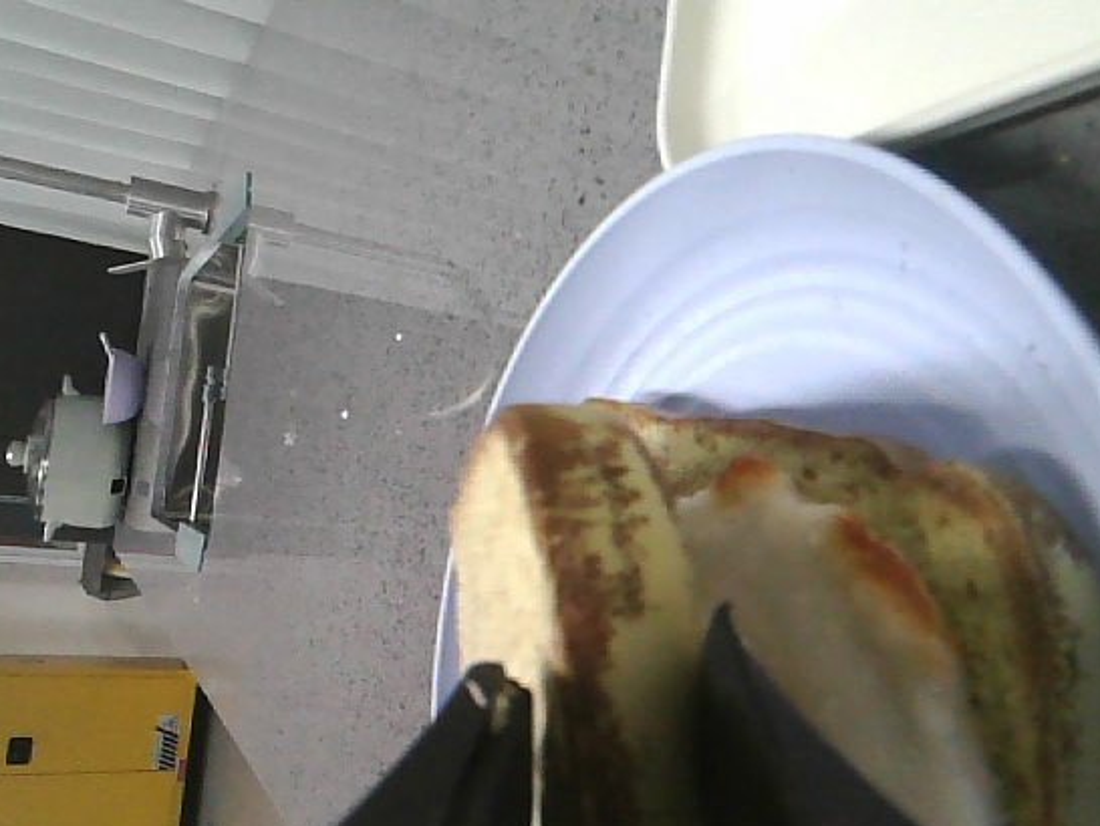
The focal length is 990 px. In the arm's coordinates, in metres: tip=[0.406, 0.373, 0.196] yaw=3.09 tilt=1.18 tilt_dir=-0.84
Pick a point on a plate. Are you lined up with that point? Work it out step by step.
Plate: at (800, 281)
Where the gripper would land, going straight down: (847, 741)
Gap right in the image ~ -0.026 m
Gap up in the image ~ 0.091 m
Image right, in the arm's axes = (cos(yaw), sin(yaw)) = (cos(3.09), sin(3.09)) = (-0.999, 0.052)
Image up, in the arm's axes = (-sin(yaw), cos(yaw)) = (-0.052, -0.999)
Move = gap right * image right + gap up * image up = -0.026 * (-0.999, 0.052) + 0.091 * (-0.052, -0.999) = (0.021, -0.092) m
Goal = tip + move = (0.406, 0.373) + (0.021, -0.092) = (0.427, 0.281) m
Length of the move = sqrt(0.021**2 + (-0.092)**2) = 0.094 m
Lined up (within 0.02 m)? 0.094 >= 0.02, so no
